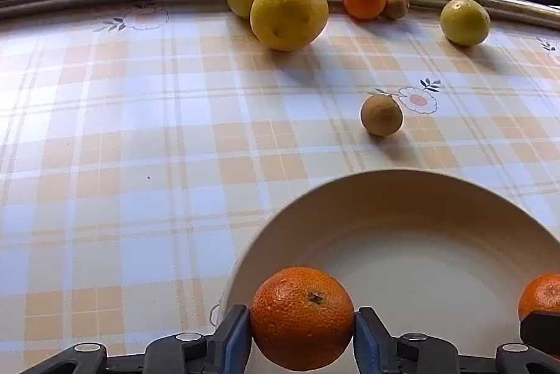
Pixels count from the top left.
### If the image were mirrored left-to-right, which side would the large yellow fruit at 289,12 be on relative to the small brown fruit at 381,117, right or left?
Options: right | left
right

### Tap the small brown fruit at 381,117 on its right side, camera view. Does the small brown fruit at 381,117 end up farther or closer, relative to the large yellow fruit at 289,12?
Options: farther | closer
closer

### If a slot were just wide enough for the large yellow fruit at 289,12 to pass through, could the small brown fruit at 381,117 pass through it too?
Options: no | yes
yes

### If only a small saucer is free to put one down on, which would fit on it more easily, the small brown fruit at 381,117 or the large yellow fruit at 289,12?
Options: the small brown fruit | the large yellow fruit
the small brown fruit

